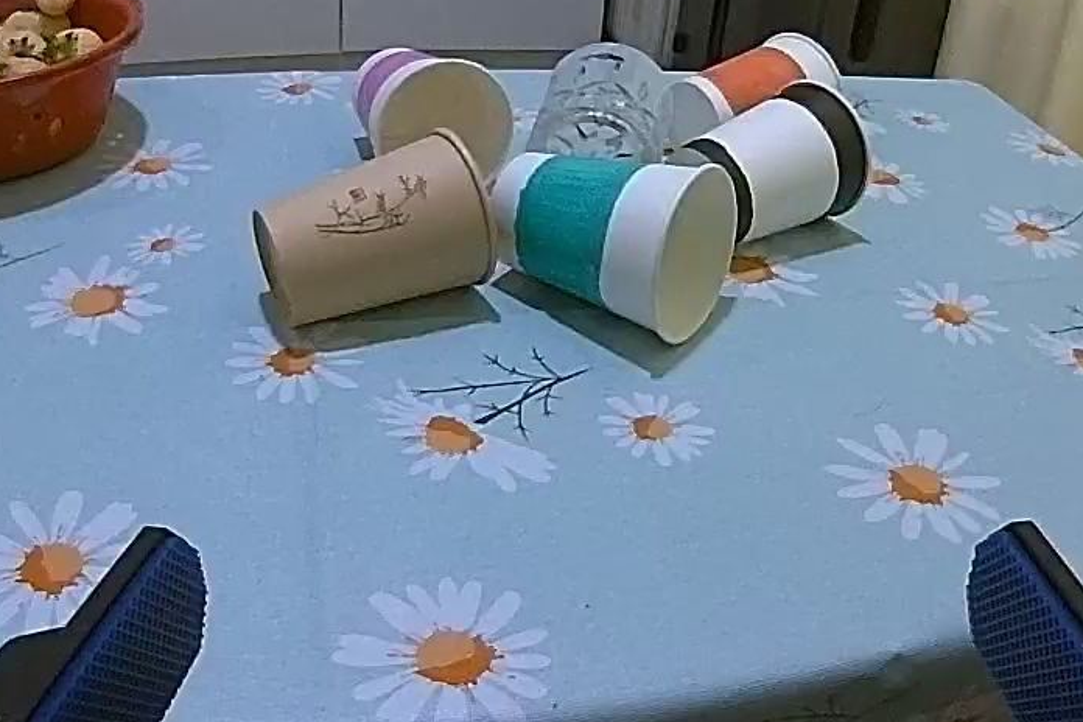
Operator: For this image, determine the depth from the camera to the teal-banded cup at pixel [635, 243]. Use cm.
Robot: 37.5cm
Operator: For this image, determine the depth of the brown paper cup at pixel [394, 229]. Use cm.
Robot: 37.7cm
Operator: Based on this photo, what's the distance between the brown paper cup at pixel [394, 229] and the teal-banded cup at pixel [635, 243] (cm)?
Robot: 9.6cm
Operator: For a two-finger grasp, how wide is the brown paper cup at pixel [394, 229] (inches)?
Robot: 2.2in
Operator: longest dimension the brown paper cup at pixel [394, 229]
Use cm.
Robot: 9.5cm
